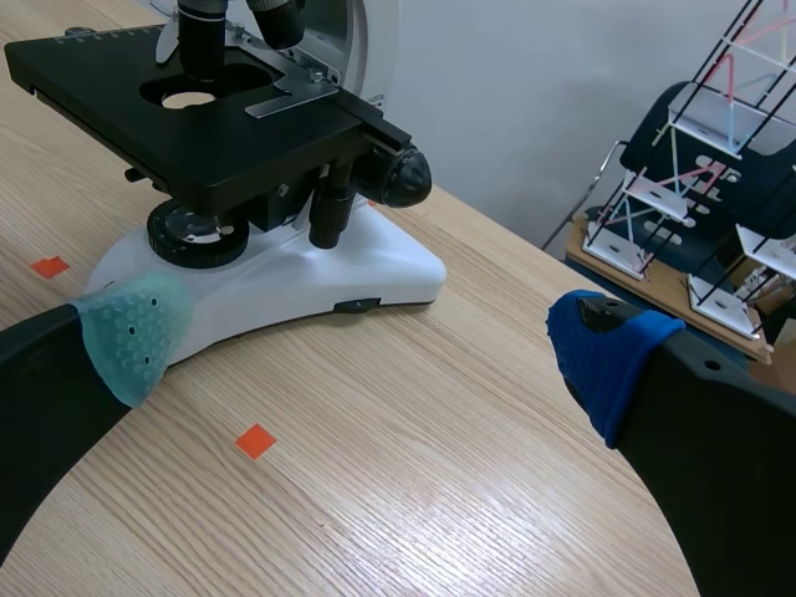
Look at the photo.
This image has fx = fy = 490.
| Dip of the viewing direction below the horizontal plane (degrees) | 43 |
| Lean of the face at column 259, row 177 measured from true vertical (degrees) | 8 |
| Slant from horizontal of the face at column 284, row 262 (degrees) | 32 |
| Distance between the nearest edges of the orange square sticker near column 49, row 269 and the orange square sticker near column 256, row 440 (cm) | 20 |
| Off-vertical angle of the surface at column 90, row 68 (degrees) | 88 |
